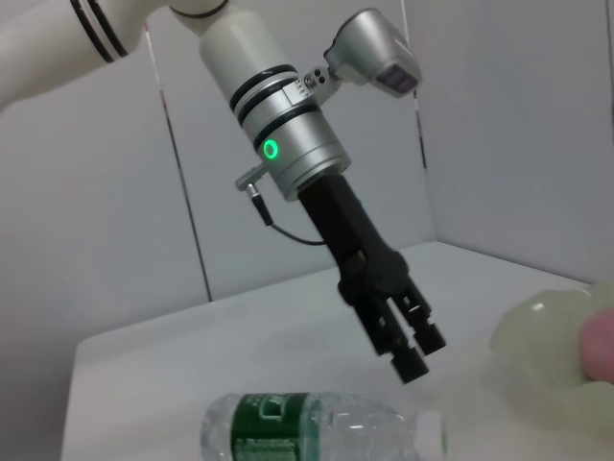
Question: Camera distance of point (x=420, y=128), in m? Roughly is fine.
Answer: 0.96 m.

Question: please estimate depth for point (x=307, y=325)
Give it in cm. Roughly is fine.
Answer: 74 cm.

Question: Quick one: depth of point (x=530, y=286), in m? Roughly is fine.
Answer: 0.73 m.

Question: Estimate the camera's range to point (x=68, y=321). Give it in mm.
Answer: 853 mm.

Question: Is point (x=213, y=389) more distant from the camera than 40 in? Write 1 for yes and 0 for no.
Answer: 0

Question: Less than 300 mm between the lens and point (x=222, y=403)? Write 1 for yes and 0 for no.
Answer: 0

